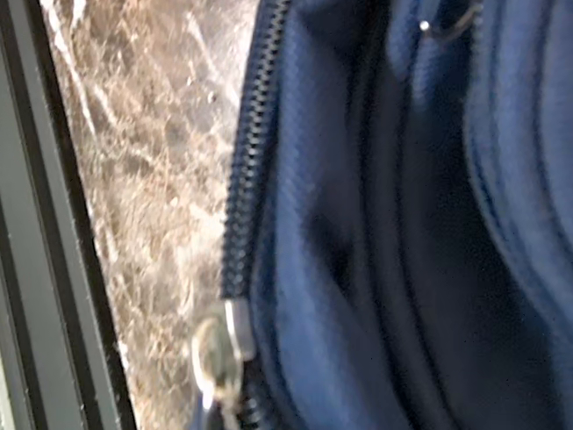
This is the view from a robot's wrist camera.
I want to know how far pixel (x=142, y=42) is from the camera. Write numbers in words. twenty-one centimetres
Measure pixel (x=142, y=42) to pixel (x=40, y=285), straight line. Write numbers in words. ten centimetres
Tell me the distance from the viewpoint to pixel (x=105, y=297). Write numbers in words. twenty-two centimetres
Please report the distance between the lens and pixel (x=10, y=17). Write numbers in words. twenty-three centimetres
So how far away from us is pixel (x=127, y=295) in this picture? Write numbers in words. twenty-two centimetres
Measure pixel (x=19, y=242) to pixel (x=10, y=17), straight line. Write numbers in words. nine centimetres
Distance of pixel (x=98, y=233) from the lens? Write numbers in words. twenty-two centimetres
